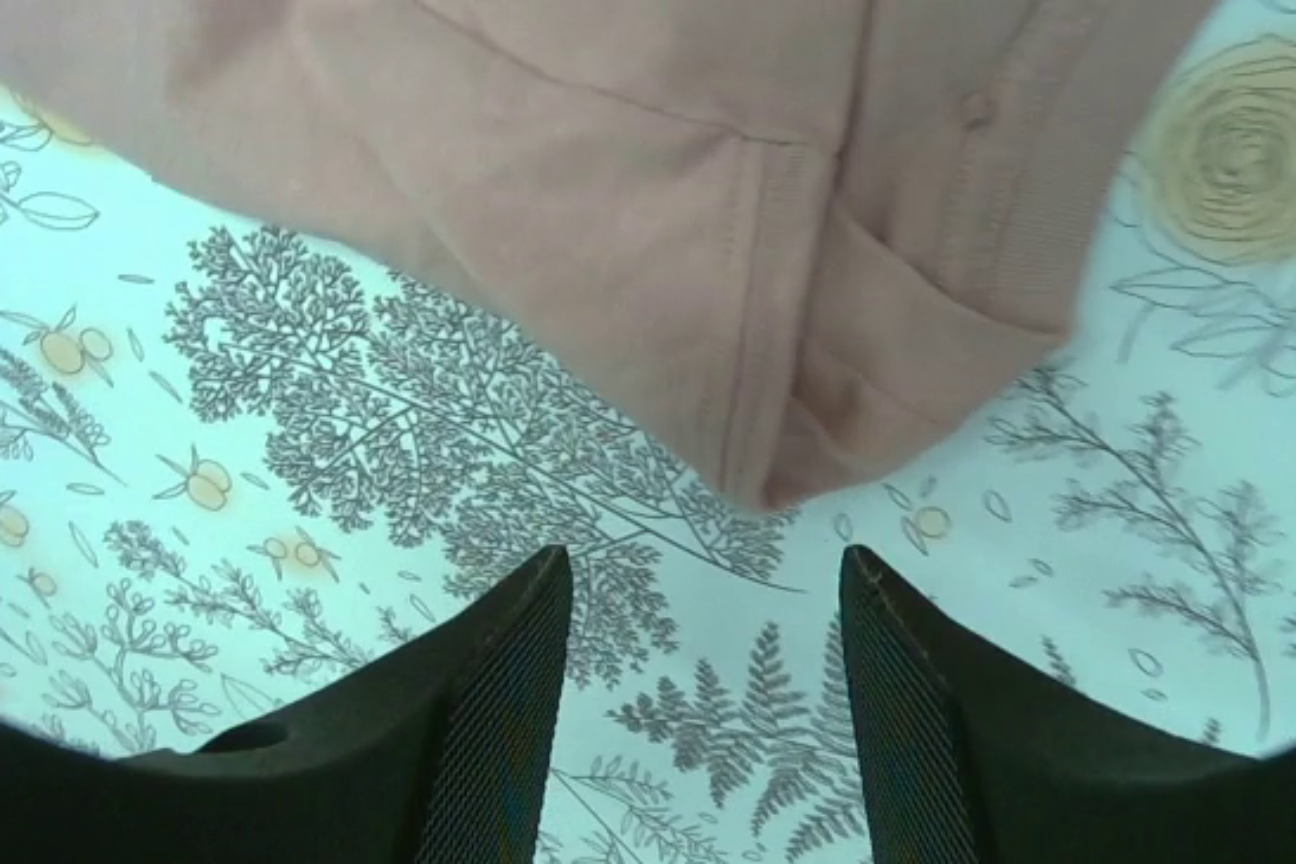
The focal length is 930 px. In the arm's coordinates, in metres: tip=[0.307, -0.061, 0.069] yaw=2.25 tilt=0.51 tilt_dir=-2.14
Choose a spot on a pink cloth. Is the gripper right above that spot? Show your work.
Pink cloth: pixel (766, 138)
Spot straight below the gripper: (745, 451)
Gap right in the image ≈ 0.002 m
Gap up in the image ≈ 0.061 m
Image right, in the arm's axes = (cos(yaw), sin(yaw)) = (cos(2.25), sin(2.25)) = (-0.628, 0.778)
Image up, in the arm's axes = (-sin(yaw), cos(yaw)) = (-0.778, -0.628)
Move = gap right × image right + gap up × image up = 0.002 × (-0.628, 0.778) + 0.061 × (-0.778, -0.628) = (-0.049, -0.037) m
Goal = tip + move = (0.307, -0.061) + (-0.049, -0.037) = (0.258, -0.098) m
Length of the move = √((-0.049)² + (-0.037)²) = 0.061 m
Lined up (within 0.02 m)? 0.061 ≥ 0.02, so no
